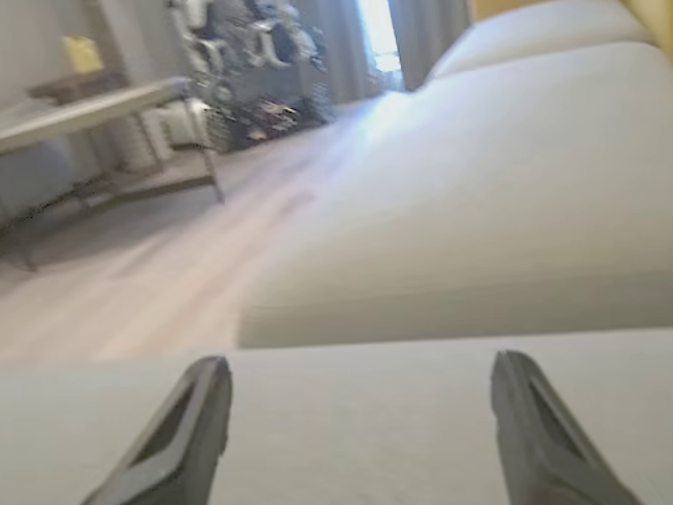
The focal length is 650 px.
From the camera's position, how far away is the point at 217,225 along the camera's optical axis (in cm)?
226.9

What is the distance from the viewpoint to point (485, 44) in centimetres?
202.1

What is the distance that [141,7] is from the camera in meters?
4.052

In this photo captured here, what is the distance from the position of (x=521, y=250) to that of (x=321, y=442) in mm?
325

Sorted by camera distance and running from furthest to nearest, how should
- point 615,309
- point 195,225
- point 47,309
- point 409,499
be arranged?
point 195,225
point 47,309
point 615,309
point 409,499

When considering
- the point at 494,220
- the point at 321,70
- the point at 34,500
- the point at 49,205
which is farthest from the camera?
the point at 321,70

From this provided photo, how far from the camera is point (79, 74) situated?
3105mm

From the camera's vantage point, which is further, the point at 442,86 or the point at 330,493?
the point at 442,86

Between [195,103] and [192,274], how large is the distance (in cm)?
202.9

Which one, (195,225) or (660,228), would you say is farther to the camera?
(195,225)

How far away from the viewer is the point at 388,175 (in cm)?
89.4

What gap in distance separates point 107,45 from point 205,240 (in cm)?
182.2

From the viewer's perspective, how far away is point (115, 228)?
2604 mm

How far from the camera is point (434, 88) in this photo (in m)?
1.486

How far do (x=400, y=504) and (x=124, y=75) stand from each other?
3350 mm

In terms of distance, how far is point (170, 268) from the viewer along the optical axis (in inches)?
77.36

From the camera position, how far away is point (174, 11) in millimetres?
3744

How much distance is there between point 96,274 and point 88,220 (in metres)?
0.821

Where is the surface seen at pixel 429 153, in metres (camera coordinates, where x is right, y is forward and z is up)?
(0.133, 0.946, 0.141)

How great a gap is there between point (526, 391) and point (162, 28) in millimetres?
4309

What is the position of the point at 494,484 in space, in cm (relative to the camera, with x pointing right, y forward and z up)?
(7.2, 28.4, -10.6)

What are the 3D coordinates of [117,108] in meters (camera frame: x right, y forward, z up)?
(-0.757, 2.322, 0.494)

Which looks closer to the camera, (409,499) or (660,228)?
(409,499)
